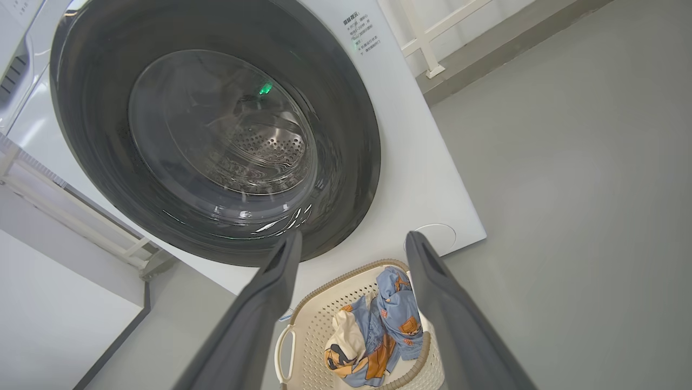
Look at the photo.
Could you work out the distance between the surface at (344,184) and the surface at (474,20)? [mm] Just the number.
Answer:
1146
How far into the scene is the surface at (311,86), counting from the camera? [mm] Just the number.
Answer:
333
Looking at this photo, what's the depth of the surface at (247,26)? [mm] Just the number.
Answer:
289
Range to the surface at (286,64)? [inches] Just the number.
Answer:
12.5
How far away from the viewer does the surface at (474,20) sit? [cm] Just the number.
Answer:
112.0
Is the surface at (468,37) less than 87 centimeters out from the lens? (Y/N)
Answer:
N
